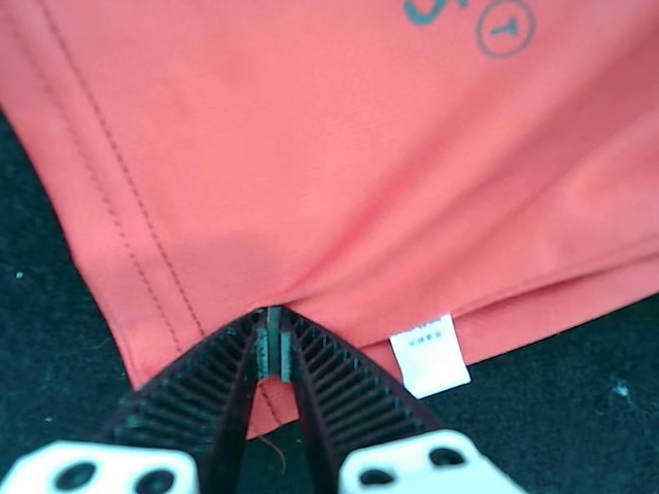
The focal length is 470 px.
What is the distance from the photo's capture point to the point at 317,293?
13.1 centimetres

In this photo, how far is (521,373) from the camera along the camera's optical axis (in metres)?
0.156

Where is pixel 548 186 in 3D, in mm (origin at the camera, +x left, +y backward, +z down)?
(-68, -139, -16)

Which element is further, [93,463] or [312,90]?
[312,90]

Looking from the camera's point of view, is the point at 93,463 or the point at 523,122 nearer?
the point at 93,463

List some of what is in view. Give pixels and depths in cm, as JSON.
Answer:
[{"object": "red shirt", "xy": [339, 174], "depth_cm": 12.6}]

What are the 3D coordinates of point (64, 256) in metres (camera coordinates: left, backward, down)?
(0.067, -0.124, 0.004)

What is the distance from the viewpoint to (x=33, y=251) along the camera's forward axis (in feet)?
0.410

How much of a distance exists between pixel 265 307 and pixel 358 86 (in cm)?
6.4

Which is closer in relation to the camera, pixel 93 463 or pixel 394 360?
pixel 93 463

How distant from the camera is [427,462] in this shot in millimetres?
75

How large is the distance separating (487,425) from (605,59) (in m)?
0.120

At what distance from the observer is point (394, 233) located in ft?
0.430

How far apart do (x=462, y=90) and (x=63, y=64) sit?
10.2cm

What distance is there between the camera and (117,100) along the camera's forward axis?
11.6 centimetres

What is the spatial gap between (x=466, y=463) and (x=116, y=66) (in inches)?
4.48

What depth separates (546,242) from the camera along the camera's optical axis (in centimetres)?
13.9

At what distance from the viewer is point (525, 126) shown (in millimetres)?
131
